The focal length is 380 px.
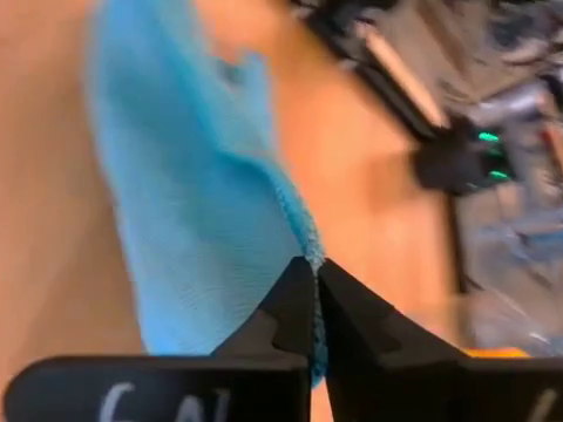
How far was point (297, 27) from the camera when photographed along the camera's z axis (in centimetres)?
51.3

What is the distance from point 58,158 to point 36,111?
1.28 inches

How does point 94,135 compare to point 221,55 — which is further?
point 221,55

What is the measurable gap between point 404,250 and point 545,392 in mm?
515

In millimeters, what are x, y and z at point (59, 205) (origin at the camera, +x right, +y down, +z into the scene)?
(-134, -3, 225)

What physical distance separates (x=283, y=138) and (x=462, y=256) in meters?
0.412

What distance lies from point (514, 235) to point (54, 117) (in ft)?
12.375

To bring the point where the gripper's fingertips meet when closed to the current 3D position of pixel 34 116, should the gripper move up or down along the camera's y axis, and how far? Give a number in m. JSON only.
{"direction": "up", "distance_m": 0.078}

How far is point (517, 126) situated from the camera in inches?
138.41

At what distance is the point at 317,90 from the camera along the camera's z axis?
498 millimetres

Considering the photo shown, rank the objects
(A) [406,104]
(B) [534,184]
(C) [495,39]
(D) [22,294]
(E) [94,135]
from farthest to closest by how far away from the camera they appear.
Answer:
(C) [495,39], (B) [534,184], (A) [406,104], (E) [94,135], (D) [22,294]

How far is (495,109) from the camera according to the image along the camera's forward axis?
3714 mm

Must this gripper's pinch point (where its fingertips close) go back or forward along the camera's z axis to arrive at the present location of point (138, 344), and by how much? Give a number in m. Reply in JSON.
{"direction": "forward", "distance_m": 0.124}

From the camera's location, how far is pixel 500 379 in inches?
1.39

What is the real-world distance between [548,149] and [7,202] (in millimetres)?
3983

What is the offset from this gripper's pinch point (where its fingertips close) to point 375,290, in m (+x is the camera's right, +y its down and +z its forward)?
(0.102, 0.073, 0.337)

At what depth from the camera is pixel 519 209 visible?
333.6 cm

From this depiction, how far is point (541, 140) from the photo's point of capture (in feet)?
11.041

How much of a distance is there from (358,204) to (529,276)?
3821 millimetres

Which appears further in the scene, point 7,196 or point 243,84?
point 243,84

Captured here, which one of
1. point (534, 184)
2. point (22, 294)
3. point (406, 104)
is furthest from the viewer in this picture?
point (534, 184)

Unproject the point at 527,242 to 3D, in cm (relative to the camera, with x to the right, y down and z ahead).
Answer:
(212.6, 26.9, 332.3)

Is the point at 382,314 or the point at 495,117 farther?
the point at 495,117

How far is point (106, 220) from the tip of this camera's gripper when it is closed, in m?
0.181

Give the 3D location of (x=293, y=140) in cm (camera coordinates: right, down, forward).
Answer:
(1.3, -7.9, 42.5)

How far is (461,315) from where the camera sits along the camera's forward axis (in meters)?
0.554

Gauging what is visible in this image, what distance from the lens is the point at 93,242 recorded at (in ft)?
0.764
